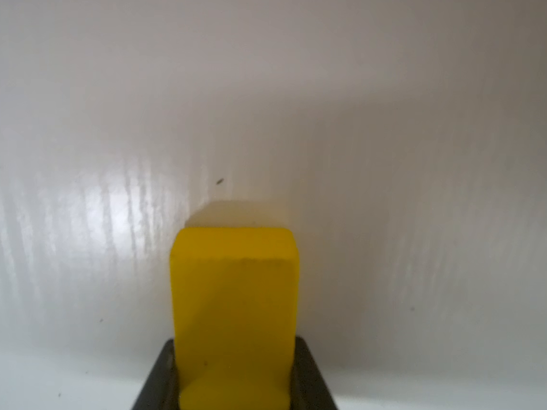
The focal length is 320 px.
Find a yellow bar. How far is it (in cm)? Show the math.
Location: (234, 269)
Edges: (175, 348), (293, 348)
Size in the image = 293 - 175 = 118 px
True size ≈ 2.9 cm
Depth = focal length * true size / size in the image = 320 * 2.9 / 118 = 7.9 cm
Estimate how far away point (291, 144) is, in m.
0.084
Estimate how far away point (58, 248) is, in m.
0.092
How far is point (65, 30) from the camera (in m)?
0.076
